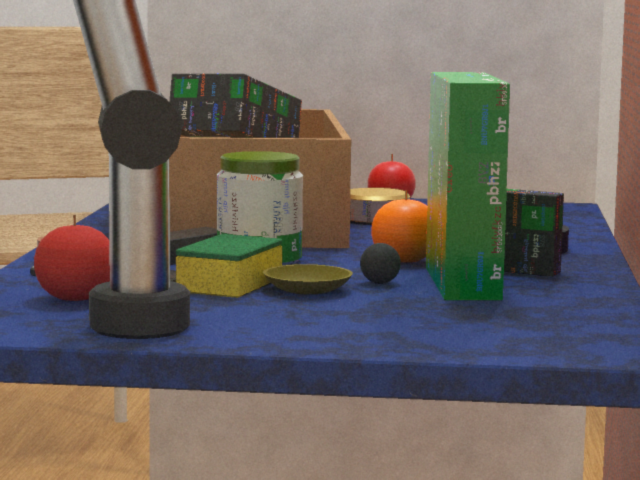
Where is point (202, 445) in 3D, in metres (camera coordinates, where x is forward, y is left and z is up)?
(2.384, 0.180, -0.315)

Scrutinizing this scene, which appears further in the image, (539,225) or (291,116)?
(291,116)

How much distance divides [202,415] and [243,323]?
1.060m

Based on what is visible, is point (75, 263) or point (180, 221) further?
point (180, 221)

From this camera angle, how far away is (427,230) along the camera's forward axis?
159.0 centimetres

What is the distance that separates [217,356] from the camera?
122.9 cm

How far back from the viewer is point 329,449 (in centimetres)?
236.5

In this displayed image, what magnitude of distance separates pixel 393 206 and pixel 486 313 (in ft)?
0.830

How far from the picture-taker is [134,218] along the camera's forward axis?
1275mm

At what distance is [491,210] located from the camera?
143.4 centimetres

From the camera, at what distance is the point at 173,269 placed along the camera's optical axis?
1.579 metres

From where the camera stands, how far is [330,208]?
1.710m

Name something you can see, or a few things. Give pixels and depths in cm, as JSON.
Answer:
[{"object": "ball", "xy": [380, 263], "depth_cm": 149.9}]

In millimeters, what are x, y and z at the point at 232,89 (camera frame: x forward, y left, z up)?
(1795, 101, 174)

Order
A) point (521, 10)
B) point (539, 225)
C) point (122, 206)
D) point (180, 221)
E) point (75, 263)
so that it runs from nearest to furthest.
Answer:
1. point (122, 206)
2. point (75, 263)
3. point (539, 225)
4. point (180, 221)
5. point (521, 10)

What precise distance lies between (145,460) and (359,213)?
1.390m

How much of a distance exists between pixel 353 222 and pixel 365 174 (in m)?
0.415

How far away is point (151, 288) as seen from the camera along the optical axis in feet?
4.228
